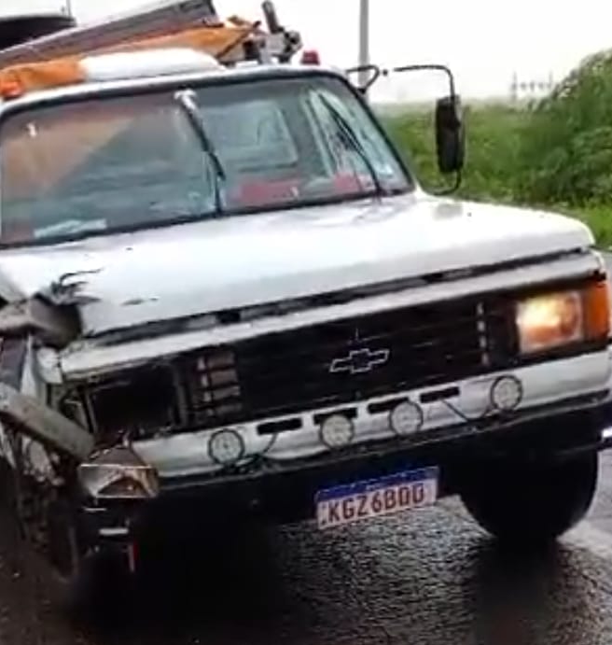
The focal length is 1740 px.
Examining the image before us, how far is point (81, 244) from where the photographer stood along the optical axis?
6.68m

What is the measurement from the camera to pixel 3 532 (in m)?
8.33

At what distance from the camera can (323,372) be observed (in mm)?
5871

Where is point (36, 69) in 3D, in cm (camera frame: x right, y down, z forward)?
(-127, -119, 816)

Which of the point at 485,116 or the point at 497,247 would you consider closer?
the point at 497,247

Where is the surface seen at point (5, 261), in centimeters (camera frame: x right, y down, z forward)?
(-114, -23, 657)

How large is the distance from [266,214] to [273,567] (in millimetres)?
1479

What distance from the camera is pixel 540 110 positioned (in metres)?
37.4

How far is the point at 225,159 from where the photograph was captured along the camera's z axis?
7.18m

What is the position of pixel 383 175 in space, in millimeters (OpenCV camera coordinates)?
(334, -634, 7510)

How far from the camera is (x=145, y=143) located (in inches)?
283

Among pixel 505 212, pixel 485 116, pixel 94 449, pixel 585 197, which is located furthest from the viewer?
pixel 485 116

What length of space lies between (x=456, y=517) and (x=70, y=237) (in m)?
2.31

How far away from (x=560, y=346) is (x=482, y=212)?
77 centimetres

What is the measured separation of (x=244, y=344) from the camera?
5770 millimetres

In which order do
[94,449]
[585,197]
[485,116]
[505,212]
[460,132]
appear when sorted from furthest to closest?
[485,116]
[585,197]
[460,132]
[505,212]
[94,449]

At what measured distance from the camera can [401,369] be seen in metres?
5.97

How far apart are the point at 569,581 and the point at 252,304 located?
1.87 metres

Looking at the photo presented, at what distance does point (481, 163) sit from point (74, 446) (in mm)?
35657

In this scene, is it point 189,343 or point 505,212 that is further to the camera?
point 505,212

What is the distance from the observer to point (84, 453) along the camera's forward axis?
18.5 ft

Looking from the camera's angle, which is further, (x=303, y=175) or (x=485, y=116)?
(x=485, y=116)

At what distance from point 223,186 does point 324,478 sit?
169cm
